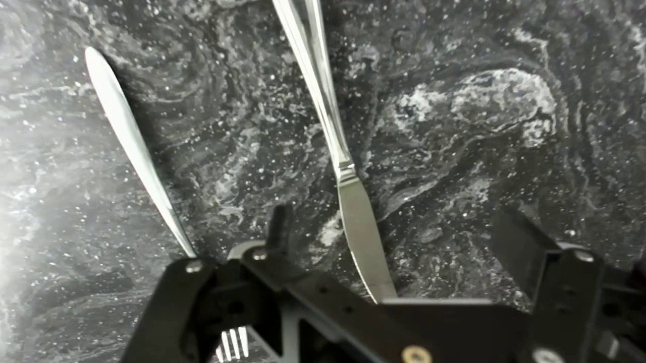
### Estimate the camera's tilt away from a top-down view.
25°.

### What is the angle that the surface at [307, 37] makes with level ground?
3°.

